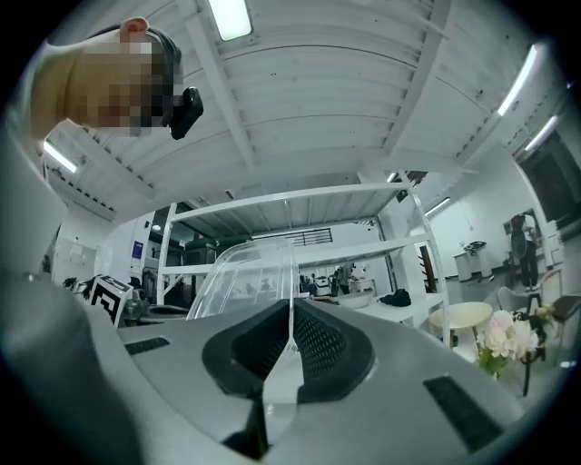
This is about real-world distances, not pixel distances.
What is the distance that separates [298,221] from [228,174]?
1220 mm

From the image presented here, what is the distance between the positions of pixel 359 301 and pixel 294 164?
168.1 centimetres

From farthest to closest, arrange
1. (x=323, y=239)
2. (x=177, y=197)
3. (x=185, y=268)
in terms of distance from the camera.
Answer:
1. (x=323, y=239)
2. (x=177, y=197)
3. (x=185, y=268)

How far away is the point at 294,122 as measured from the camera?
1.300 meters

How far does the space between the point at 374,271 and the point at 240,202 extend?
382.1 centimetres

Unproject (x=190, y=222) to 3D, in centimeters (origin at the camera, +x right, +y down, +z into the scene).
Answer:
(-88.5, -8.6, 104.5)

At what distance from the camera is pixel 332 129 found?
1.406 meters

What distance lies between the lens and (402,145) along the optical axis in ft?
5.143

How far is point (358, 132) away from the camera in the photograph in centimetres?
142.8

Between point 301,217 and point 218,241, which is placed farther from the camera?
point 301,217

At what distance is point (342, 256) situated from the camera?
725 millimetres

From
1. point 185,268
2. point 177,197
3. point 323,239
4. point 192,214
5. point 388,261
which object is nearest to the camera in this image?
point 185,268

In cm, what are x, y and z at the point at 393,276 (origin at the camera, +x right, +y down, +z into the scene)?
(104.7, 45.8, 118.0)

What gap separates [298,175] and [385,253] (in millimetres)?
1441

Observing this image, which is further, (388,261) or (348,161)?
(348,161)

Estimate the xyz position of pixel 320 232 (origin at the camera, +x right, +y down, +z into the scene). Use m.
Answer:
(1.564, 0.062, 7.353)

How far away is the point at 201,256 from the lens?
36.40 inches

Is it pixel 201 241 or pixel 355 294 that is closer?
pixel 201 241

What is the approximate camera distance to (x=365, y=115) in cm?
121.0

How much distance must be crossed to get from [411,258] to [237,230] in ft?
5.820

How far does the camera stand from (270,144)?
1.552 metres

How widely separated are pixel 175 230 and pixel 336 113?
593.7 cm

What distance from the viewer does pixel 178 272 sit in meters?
0.759
